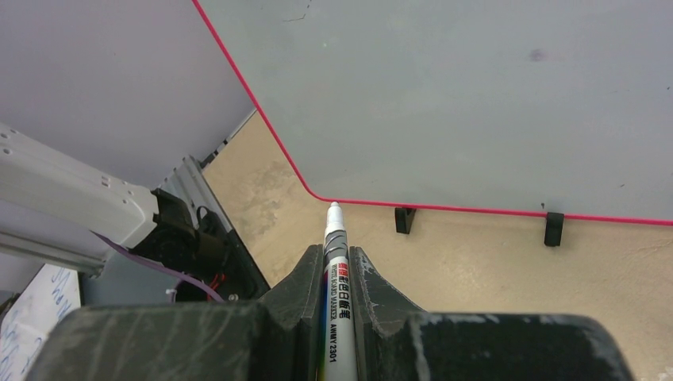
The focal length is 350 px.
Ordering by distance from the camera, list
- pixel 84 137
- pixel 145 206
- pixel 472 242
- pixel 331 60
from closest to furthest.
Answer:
1. pixel 331 60
2. pixel 472 242
3. pixel 145 206
4. pixel 84 137

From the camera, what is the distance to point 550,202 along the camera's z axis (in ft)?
1.017

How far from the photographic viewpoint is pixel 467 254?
0.363 meters

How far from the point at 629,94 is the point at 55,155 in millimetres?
503

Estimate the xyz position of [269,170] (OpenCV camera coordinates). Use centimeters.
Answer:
(-12.4, -4.3, 58.5)

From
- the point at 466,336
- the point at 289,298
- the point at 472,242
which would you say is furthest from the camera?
the point at 472,242

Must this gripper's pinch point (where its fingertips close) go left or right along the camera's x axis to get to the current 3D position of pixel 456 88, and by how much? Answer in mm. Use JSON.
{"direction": "right", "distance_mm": 92}

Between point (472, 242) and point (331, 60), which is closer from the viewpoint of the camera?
point (331, 60)

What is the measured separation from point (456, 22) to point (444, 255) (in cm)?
23.1

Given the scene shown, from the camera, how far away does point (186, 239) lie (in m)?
0.455

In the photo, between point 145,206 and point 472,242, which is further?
point 145,206

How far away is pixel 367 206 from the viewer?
0.451 m

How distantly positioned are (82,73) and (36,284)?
56.4 cm

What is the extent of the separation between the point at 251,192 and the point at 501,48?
17.57 inches

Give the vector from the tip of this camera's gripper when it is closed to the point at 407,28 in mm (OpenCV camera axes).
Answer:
(51, -152, 112)

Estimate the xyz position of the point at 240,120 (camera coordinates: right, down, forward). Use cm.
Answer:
(-22.4, -16.5, 75.5)

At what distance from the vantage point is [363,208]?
45.4cm

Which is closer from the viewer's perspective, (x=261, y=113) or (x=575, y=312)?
(x=575, y=312)

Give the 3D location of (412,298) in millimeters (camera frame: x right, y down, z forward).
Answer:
(75, 112, 372)

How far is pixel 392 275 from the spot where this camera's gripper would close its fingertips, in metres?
0.262

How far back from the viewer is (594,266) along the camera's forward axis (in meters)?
0.304

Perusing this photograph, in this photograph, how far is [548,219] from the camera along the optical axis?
321 millimetres

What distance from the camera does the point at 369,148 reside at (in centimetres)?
35.4

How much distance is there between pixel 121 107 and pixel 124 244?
327 millimetres

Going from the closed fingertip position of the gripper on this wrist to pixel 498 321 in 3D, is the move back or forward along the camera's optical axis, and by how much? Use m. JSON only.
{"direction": "back", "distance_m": 0.114}

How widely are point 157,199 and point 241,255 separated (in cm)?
14.6

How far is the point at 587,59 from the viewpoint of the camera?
9.01 inches
